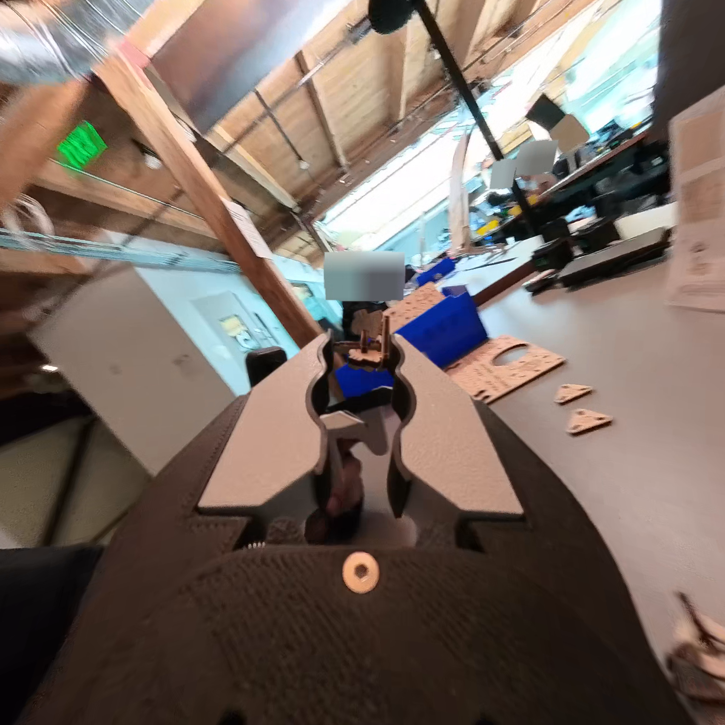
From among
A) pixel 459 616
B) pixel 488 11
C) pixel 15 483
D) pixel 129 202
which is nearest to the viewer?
pixel 459 616

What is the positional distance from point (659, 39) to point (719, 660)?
1.541 feet

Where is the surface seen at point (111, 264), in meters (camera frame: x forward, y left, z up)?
(3.884, 3.204, 1.256)

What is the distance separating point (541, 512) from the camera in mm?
63

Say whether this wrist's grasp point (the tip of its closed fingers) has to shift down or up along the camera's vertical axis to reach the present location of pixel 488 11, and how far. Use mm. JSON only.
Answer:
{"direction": "up", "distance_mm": 4756}

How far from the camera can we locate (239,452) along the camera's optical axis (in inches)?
2.96

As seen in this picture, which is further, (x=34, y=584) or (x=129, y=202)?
(x=129, y=202)

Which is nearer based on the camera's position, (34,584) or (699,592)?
(699,592)

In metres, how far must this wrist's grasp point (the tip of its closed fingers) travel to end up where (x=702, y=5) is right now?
0.391

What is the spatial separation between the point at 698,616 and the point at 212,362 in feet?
14.883

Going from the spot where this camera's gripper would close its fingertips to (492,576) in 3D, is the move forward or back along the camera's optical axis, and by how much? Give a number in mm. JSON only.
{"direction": "back", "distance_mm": 103}

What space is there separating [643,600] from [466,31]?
6.521 meters

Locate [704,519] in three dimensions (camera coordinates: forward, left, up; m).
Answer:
(0.145, -0.162, -0.074)

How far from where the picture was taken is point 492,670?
40 millimetres

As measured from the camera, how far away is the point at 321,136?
15.820 feet

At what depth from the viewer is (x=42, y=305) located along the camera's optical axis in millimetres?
4112

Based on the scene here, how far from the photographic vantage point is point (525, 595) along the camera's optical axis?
0.047m

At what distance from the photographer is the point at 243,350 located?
4848mm

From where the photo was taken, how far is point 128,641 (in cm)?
4.3

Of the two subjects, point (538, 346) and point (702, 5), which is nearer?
point (702, 5)

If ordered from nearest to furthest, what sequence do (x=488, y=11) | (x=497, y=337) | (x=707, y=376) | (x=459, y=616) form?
(x=459, y=616)
(x=707, y=376)
(x=497, y=337)
(x=488, y=11)

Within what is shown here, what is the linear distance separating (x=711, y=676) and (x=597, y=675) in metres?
0.121

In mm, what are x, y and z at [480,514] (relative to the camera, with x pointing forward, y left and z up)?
(63, -24, -31)

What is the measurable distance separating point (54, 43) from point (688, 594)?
8.497 feet

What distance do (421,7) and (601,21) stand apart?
5615 mm

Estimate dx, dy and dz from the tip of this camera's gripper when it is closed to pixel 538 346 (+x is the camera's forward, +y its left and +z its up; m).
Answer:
(0.245, -0.230, 0.007)

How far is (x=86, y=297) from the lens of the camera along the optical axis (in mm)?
3975
